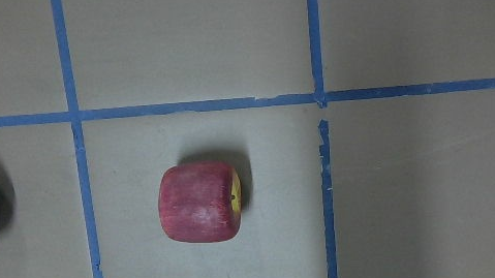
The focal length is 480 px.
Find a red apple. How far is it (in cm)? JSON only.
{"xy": [198, 203], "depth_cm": 41.4}
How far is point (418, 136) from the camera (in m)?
0.466
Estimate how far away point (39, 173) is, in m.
0.478
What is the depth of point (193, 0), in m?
0.447
